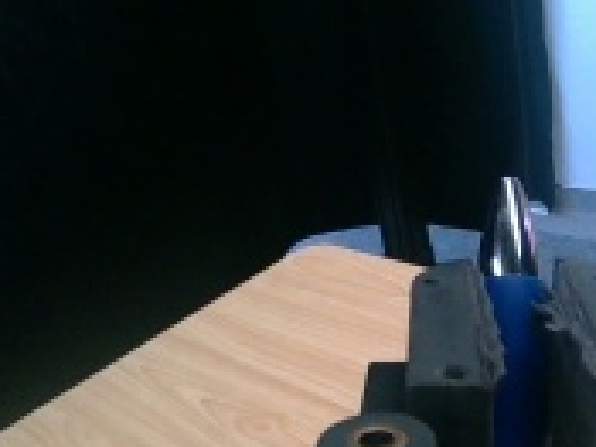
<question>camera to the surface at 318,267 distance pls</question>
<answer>0.65 m</answer>
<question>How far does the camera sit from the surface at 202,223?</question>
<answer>1.42 m</answer>
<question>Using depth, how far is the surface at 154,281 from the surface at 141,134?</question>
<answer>0.25 m</answer>
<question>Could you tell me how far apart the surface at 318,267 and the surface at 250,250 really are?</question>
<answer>0.86 m</answer>
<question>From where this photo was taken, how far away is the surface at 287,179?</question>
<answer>1.54 m</answer>
